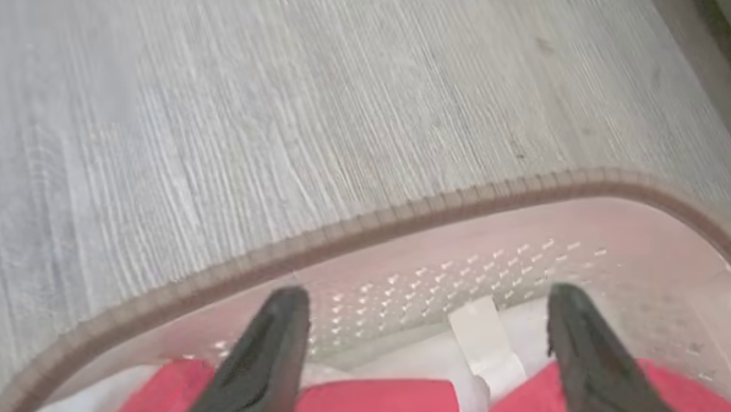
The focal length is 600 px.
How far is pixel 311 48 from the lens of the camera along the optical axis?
1.369 feet

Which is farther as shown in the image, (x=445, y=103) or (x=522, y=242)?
(x=445, y=103)

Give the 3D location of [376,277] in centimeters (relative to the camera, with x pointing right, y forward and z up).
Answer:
(0.4, 22.7, -2.7)

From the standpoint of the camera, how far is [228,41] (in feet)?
1.35

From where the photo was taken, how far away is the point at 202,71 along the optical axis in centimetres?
40.2

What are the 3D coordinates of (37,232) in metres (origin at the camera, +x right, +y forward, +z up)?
(-0.182, 0.355, -0.015)

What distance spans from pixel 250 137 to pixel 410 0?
0.521ft

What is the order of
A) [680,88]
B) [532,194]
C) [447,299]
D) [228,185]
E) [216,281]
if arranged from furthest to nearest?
[680,88] → [228,185] → [447,299] → [532,194] → [216,281]

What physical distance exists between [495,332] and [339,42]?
23.4 centimetres

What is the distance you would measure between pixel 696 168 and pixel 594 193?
0.24 meters

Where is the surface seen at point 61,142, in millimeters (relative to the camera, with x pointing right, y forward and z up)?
(-178, 376, 37)

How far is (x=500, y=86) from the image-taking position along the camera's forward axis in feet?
1.38

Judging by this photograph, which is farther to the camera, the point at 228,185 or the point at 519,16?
the point at 519,16

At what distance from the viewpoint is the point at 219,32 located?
1.360 feet

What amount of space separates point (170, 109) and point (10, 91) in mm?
93

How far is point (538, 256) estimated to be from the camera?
25.8cm

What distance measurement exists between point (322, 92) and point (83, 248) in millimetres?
170

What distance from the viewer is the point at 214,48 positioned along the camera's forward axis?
1.344 feet

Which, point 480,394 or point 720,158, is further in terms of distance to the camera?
point 720,158

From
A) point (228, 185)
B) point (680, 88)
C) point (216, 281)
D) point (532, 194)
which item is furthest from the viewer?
point (680, 88)

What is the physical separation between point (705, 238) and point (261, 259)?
0.17 metres

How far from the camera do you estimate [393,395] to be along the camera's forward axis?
25.3cm

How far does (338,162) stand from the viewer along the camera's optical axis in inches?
15.27
